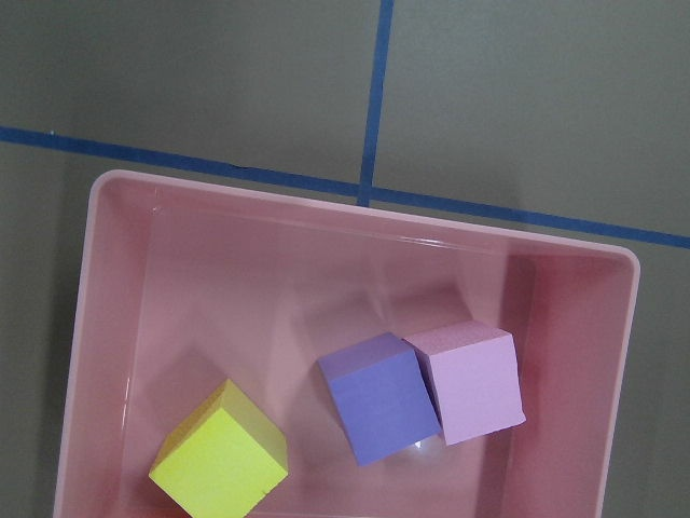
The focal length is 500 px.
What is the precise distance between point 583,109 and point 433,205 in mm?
155

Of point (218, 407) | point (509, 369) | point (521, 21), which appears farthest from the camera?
point (521, 21)

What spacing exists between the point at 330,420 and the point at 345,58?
28.5cm

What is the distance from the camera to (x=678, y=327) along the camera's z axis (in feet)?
1.464

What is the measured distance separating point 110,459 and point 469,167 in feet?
1.135

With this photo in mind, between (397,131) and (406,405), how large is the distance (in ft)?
0.689

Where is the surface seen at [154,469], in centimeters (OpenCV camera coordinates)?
(-12.2, 13.4, 32.0)

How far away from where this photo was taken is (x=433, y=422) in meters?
0.347

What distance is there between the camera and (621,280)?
32.8cm

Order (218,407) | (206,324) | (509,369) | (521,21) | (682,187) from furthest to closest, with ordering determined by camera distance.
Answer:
1. (682,187)
2. (521,21)
3. (206,324)
4. (509,369)
5. (218,407)

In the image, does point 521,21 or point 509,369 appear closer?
point 509,369

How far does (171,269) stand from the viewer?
0.374 m

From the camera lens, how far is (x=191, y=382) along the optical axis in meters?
0.380

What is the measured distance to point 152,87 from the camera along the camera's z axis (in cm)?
36.9

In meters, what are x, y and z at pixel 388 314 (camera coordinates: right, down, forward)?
(0.035, 0.043, 0.402)

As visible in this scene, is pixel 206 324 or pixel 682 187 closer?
pixel 206 324

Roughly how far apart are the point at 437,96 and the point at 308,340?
0.220 m

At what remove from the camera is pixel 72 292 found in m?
0.366

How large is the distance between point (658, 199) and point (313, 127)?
0.307 metres

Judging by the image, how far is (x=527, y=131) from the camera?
41.6 centimetres

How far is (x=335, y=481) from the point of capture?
0.401m

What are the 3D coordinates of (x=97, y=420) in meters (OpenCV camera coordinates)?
(-0.156, 0.100, 0.315)
